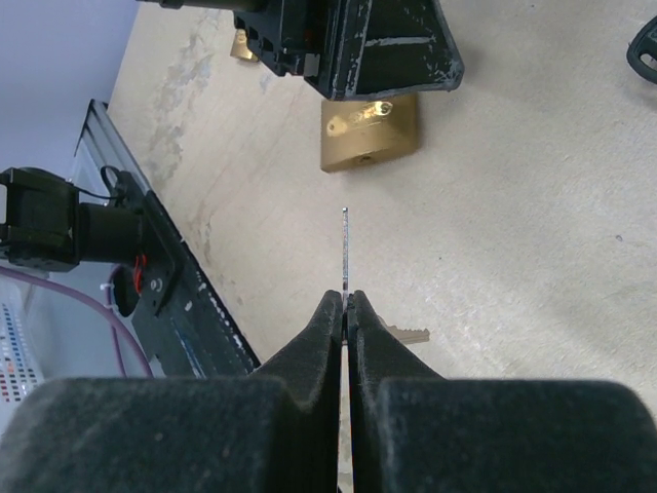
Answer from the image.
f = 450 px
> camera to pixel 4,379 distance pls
0.661 metres
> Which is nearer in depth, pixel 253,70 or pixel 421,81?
pixel 421,81
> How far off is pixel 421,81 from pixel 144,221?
0.383 metres
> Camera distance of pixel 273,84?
0.375 metres
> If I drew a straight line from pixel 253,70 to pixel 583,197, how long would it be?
0.300 metres
